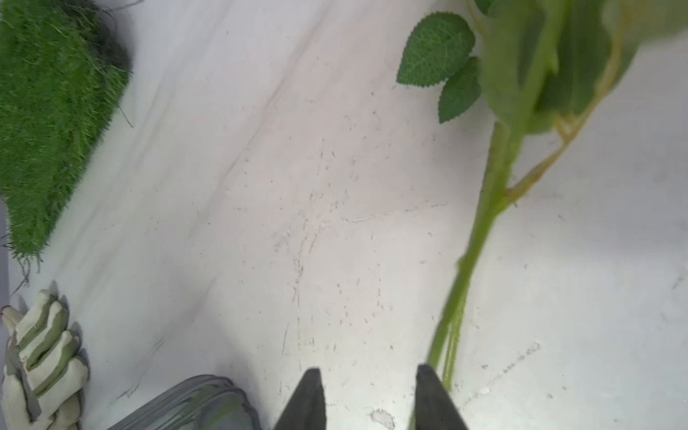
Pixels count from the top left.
The depth of the surface at 396,349 is 19 cm.
The depth of the surface at 110,86 is 35 cm.
The depth of the surface at 96,149 is 41 cm.
